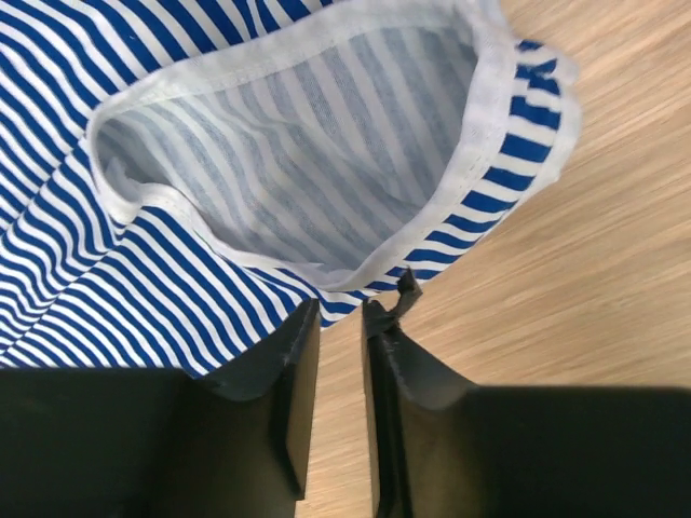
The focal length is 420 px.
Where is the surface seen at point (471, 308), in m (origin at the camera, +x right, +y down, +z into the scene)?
(0.053, 0.021, 0.179)

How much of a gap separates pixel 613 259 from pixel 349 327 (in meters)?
0.111

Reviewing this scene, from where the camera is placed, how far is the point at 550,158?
0.403 feet

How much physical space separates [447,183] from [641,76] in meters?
0.068

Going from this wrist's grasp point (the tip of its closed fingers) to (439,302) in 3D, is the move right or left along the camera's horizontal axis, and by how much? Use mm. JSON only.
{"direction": "right", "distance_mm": 42}

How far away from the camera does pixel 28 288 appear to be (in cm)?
21.6

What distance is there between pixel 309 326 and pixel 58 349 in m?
0.201

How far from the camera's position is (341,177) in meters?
0.157

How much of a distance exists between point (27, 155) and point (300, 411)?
16.5 centimetres

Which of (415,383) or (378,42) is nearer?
(415,383)

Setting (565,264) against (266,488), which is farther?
(565,264)

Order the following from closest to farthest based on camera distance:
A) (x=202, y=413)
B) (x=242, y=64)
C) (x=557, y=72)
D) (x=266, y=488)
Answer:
1. (x=202, y=413)
2. (x=266, y=488)
3. (x=557, y=72)
4. (x=242, y=64)

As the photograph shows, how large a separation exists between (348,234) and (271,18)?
79 mm

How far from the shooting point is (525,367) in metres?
0.192

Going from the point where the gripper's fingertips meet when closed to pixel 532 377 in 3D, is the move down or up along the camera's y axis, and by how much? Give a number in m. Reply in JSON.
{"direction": "down", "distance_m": 0.037}

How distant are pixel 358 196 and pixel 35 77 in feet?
0.420

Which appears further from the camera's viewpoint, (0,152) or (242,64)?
(0,152)

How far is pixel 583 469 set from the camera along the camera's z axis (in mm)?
30

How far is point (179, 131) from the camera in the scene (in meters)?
0.158

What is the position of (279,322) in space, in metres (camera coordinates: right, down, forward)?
(-0.033, 0.031, 0.204)

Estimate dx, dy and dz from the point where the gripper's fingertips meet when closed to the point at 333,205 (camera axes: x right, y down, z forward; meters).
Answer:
(-0.003, -0.038, 0.014)

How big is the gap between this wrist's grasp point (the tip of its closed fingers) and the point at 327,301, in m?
0.033

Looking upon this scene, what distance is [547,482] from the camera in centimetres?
2.9

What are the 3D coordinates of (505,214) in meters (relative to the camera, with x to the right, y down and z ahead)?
(0.051, -0.014, 0.135)

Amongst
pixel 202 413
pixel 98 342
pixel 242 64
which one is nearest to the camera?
pixel 202 413

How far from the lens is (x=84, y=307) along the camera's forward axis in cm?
22.0

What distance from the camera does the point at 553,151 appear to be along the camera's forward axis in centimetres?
12.2
